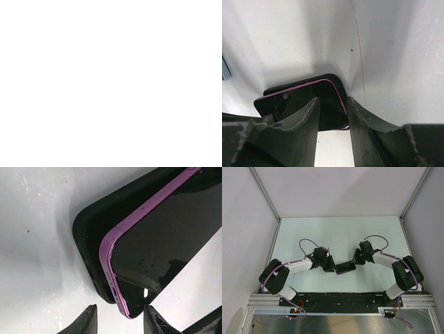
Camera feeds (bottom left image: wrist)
Input: I need to center on the case seen at column 89, row 239. Shift left or right?
Output: Left
Input: Which way must you shift to be aligned with the phone seen at column 177, row 235: left or right?
Output: Right
Input: How far must I push the gripper forward so the fingertips line up with the phone seen at column 177, row 235? Roughly is fine.
Output: 5 cm
Input: Tell me the distance from the viewpoint to the case seen at column 89, row 239. Roughly is fine.
Output: 14 cm
